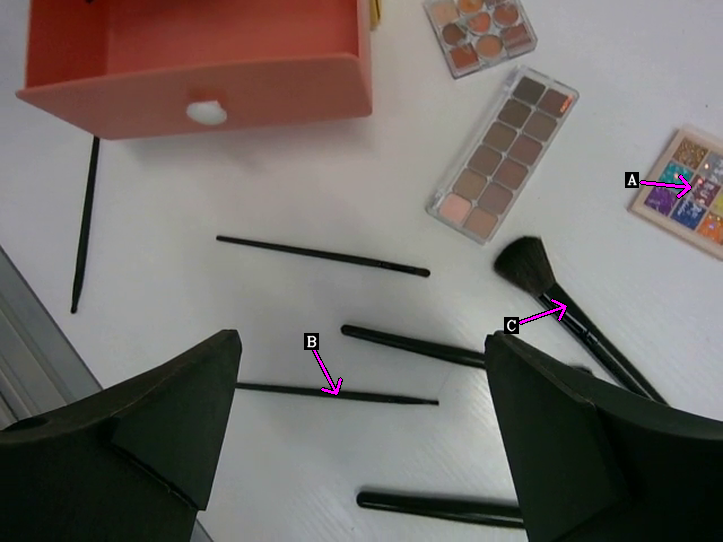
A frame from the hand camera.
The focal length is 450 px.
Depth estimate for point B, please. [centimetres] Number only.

31.6

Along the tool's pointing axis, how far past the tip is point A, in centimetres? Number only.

16.2

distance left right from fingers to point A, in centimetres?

22.5 right

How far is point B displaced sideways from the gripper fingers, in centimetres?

2.0 left

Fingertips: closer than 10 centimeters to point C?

no

